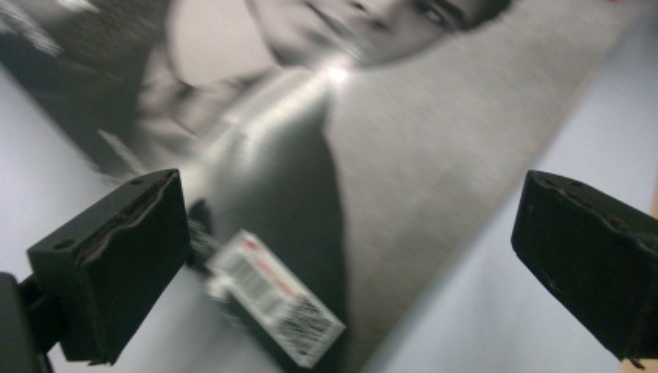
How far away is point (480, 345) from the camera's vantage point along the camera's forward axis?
4.83 inches

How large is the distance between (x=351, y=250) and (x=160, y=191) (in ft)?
0.185

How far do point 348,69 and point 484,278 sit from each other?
0.100 meters

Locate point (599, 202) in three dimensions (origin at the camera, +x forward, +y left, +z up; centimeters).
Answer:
(6.8, -5.6, -0.4)

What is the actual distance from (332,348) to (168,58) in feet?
0.400

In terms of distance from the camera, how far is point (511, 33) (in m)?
0.147

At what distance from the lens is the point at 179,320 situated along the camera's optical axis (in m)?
0.115

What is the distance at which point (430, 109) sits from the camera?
13.1 centimetres

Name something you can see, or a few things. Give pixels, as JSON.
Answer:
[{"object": "white barcode sticker", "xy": [275, 308]}]

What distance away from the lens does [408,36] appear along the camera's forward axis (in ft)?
0.459

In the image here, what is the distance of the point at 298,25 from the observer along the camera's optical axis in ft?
0.449

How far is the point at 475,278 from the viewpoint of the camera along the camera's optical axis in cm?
13.2

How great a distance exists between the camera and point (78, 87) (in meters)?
0.124

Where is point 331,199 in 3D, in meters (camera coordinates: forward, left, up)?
(0.113, -0.001, -0.005)

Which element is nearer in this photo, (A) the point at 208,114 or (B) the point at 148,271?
(B) the point at 148,271

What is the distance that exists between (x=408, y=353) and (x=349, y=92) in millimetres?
99

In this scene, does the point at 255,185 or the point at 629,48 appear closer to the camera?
the point at 255,185
